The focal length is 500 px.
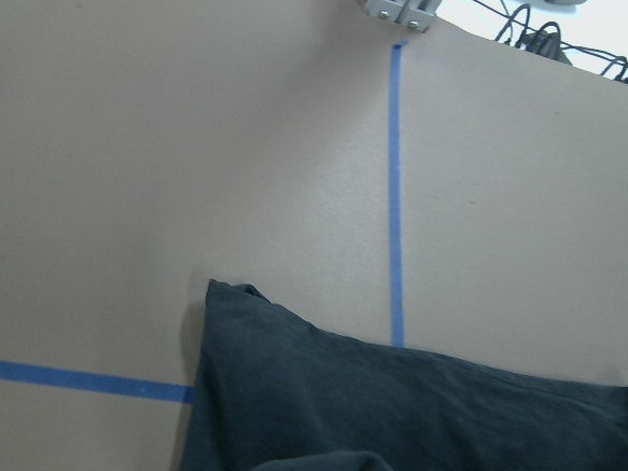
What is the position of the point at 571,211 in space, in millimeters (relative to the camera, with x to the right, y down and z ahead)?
(241, -22, 471)

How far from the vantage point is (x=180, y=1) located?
0.437 m

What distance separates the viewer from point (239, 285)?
34.1cm

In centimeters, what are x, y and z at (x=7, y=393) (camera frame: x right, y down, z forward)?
(-17.2, 8.9, 27.9)

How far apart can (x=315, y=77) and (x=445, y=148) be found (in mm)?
134

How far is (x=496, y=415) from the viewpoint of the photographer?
1.182 feet

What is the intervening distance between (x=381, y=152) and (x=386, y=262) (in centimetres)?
10.3

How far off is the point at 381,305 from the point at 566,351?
16.1cm

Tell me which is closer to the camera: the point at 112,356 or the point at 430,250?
the point at 112,356

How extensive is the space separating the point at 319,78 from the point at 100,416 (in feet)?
1.047

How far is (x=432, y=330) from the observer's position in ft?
1.234

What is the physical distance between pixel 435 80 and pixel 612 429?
1.104 ft

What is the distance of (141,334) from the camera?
314 mm

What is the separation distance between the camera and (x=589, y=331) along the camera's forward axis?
1.377 ft

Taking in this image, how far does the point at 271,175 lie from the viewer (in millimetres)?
391

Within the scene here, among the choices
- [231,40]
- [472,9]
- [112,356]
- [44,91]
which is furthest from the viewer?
[472,9]

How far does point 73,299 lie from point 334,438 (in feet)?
0.603

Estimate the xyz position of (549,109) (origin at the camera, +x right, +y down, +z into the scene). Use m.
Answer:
(0.246, -0.132, 0.524)

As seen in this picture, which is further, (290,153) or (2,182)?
(290,153)

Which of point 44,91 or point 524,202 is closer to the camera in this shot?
point 44,91

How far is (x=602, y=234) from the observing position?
0.472m

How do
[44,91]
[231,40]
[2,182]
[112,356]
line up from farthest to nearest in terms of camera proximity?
[231,40], [44,91], [2,182], [112,356]

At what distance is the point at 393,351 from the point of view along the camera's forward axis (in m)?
0.349
